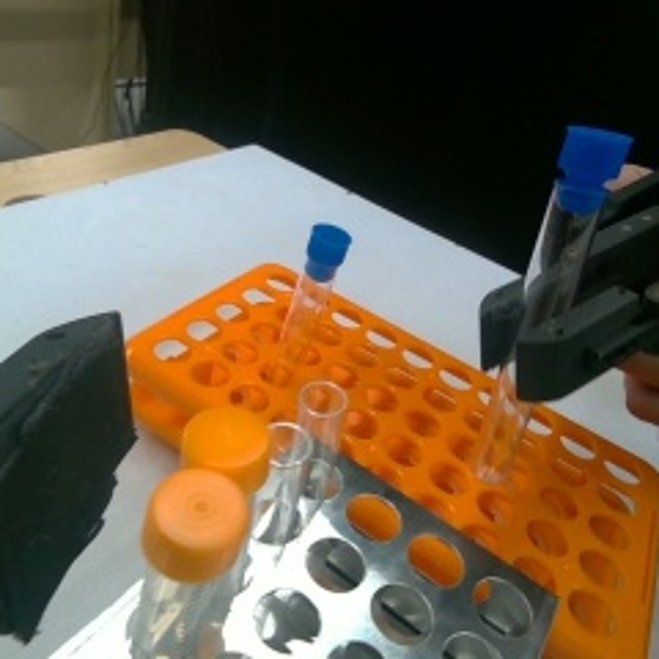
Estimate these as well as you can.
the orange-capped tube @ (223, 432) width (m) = 0.020
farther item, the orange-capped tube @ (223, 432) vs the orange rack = orange rack
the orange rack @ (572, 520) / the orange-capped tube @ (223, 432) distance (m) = 0.179
